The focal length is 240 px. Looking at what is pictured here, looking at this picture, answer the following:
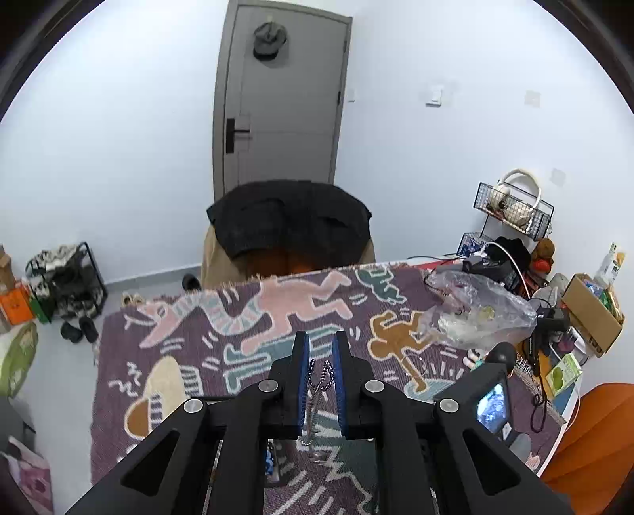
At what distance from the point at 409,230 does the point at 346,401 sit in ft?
4.050

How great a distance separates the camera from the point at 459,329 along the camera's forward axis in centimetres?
41.6

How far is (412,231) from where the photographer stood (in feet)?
3.842

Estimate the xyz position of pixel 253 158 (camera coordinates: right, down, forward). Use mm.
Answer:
(-432, -770, 1437)

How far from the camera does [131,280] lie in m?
1.451

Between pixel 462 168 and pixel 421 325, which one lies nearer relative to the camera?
pixel 421 325

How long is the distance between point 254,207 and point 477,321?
60.2 cm

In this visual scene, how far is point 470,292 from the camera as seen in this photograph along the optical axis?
475 millimetres

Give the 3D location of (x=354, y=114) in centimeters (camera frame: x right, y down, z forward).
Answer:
(23.8, -106.7, 135.2)

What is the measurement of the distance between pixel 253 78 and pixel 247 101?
16.5 cm

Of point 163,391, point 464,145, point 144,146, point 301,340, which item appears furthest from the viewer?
point 144,146

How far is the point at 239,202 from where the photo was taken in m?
0.633

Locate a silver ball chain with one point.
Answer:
(317, 390)

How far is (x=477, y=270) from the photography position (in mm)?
495

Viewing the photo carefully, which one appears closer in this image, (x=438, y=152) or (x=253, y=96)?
(x=438, y=152)

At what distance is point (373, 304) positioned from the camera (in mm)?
518

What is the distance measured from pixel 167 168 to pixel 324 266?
1.276 m

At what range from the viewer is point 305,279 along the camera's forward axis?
0.514 m
